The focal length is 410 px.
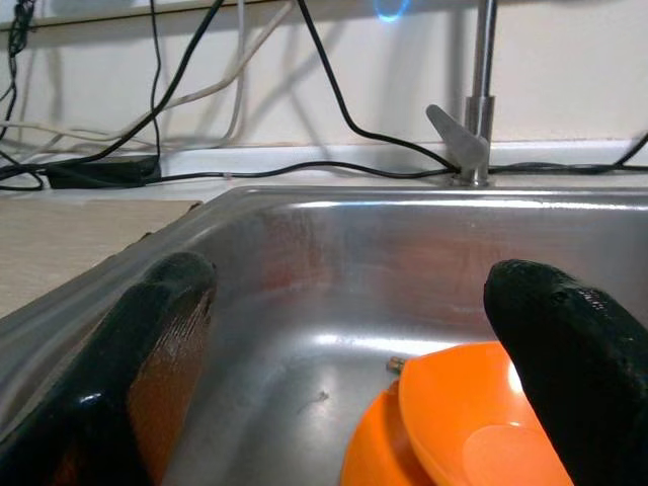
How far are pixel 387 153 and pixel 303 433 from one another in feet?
1.048

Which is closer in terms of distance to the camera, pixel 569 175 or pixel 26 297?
pixel 26 297

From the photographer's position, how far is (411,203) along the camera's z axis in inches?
16.01

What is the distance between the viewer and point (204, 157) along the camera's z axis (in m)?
0.539

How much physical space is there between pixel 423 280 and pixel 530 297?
355mm

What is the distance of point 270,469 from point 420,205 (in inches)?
10.78

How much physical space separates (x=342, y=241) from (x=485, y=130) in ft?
0.592

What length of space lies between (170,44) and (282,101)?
15.4 cm

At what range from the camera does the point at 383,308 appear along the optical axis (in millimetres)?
446

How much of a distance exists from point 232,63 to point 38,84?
290 millimetres

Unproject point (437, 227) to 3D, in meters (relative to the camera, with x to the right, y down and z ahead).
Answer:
(0.114, -0.009, 0.407)

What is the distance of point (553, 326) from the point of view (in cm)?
7.4

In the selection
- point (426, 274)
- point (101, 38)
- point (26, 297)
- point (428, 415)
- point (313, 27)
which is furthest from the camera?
point (101, 38)

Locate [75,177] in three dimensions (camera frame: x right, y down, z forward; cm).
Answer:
(-31.8, -7.4, 51.2)

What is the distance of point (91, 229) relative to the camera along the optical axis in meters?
0.356

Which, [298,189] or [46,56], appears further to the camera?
[46,56]

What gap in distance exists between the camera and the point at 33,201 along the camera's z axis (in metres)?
0.458

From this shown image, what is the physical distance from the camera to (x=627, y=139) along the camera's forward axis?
436 mm

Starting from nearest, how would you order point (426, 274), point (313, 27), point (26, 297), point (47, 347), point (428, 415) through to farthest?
point (47, 347), point (26, 297), point (428, 415), point (313, 27), point (426, 274)

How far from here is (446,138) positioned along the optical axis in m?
0.385

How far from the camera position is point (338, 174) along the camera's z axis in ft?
1.642

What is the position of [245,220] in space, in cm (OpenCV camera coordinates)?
(-7.6, -1.5, 38.9)

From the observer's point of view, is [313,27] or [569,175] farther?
[569,175]
